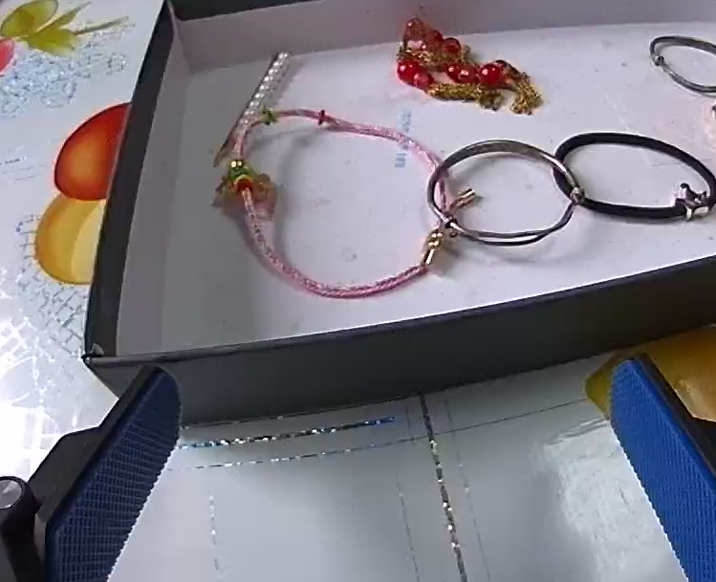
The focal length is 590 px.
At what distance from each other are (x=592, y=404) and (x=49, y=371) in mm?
160

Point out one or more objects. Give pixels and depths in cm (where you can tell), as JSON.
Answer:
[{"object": "silver bangle", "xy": [496, 240]}, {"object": "shallow black tray", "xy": [492, 351], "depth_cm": 13.7}, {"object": "black hair tie", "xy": [645, 175]}, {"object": "pink cord bracelet", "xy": [342, 286]}, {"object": "pearl strip", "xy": [270, 86], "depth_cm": 22.6}]

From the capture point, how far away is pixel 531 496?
0.448 ft

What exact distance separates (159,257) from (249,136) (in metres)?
0.064

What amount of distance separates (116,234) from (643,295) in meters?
0.134

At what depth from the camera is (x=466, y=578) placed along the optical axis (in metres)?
0.127

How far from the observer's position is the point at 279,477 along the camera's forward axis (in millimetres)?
145

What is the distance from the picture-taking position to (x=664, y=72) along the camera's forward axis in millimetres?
221

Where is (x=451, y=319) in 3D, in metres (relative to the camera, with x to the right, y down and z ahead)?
(0.019, 0.006, 0.120)

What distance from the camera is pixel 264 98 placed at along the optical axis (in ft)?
0.727

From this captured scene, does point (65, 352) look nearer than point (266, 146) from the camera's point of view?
Yes

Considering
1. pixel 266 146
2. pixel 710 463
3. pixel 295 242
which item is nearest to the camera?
pixel 710 463

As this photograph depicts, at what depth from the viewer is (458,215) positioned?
18.5cm

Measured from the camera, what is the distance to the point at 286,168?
203 mm

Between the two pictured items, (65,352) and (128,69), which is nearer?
(65,352)

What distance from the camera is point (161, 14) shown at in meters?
0.205

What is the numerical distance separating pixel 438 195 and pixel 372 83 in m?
0.067

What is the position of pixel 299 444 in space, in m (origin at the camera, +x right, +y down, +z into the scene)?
(-0.015, 0.040, 0.150)
